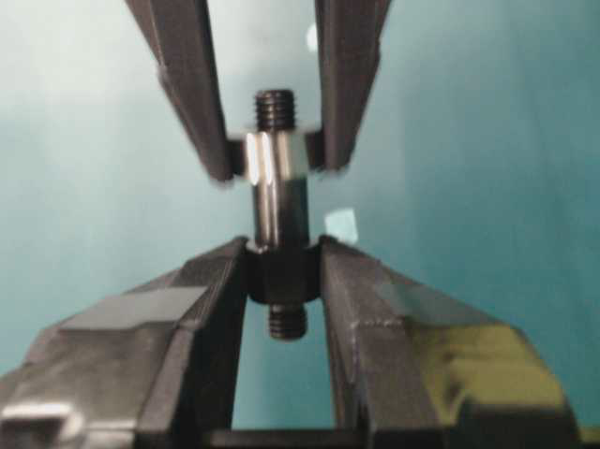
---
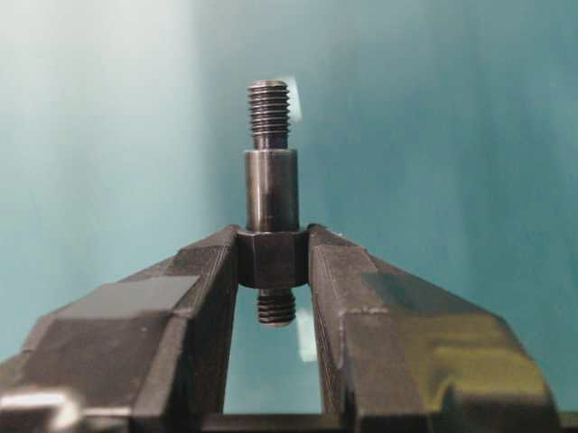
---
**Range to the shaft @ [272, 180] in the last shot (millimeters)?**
151 millimeters.

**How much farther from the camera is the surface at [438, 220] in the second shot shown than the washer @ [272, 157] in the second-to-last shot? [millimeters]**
85 millimeters.

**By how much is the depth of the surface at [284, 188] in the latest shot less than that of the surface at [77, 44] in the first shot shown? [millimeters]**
98 millimeters.

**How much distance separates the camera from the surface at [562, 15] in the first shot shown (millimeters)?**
229 millimeters.

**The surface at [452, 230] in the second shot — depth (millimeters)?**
224 millimeters.

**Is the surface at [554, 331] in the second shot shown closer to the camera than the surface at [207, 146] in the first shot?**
No.

